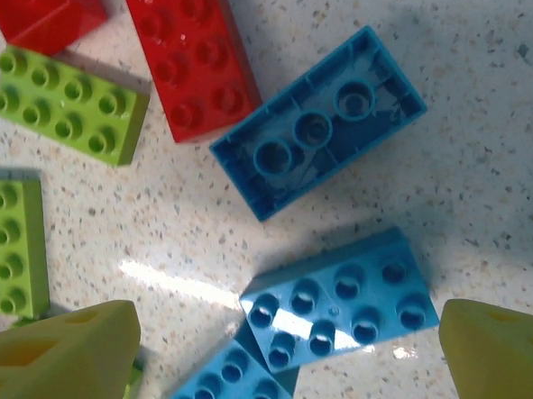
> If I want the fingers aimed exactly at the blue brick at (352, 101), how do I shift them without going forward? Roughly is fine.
Right 1 inch, then up 2 inches.
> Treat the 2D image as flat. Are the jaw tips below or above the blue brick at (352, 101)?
In the 2D image, the jaw tips are below the blue brick at (352, 101).
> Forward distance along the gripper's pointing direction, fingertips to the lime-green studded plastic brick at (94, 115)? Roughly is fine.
3 inches.
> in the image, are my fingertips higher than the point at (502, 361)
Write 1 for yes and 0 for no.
1.
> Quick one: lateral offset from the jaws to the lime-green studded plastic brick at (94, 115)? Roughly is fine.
Left 3 inches.
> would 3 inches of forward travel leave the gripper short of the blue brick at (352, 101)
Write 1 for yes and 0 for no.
0
